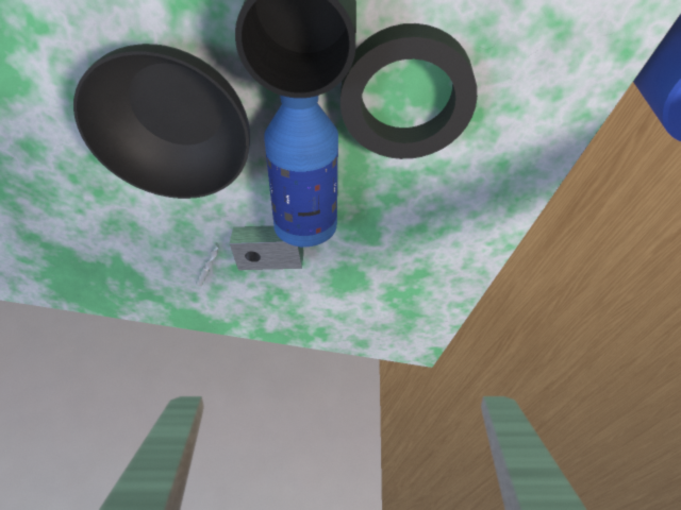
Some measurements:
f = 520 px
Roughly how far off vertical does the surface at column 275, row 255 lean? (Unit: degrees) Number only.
90
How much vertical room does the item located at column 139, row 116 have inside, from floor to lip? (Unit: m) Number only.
0.041
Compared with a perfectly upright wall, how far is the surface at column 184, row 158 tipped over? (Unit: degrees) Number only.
53
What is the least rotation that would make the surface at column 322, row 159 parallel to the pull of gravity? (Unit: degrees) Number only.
50
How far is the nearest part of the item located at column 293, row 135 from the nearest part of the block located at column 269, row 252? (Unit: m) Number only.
0.031
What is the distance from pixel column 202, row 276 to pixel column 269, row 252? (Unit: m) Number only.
0.110
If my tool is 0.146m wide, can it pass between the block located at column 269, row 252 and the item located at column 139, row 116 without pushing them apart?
no
